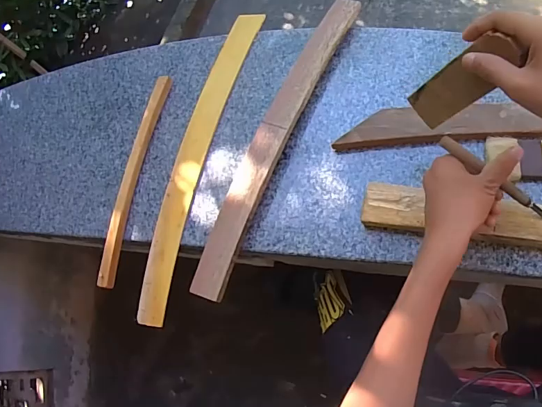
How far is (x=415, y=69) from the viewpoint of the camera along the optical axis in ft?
1.587

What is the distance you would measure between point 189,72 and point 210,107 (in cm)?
8.9

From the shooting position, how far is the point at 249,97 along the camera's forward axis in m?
0.551

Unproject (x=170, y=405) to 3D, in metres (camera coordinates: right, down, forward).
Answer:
(-0.344, 0.567, 1.170)

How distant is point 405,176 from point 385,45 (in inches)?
7.29

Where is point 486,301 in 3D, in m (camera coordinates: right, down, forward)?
(0.424, 0.193, 0.753)

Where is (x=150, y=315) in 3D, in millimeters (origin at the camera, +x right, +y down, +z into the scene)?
(-155, 126, 502)

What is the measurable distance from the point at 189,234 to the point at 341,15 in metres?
0.329

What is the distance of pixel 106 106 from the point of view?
0.657m

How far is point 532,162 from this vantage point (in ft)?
1.295

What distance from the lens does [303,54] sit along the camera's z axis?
20.26 inches

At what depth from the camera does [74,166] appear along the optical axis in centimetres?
64.5

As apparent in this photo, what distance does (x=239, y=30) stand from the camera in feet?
1.936

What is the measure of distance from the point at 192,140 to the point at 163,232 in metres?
0.121

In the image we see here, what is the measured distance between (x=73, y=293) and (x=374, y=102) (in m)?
1.184

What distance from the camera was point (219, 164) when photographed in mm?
532

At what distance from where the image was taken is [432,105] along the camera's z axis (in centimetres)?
33.9
